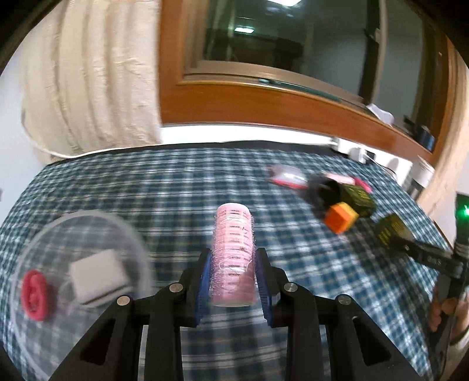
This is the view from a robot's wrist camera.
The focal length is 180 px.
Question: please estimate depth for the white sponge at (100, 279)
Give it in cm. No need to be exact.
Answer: It's 12 centimetres away.

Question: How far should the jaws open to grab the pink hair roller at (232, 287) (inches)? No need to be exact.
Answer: That'd be about 1 inch.

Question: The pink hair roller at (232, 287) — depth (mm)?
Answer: 97 millimetres from the camera.

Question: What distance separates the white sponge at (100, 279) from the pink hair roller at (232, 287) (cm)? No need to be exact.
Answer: 13 centimetres or so.

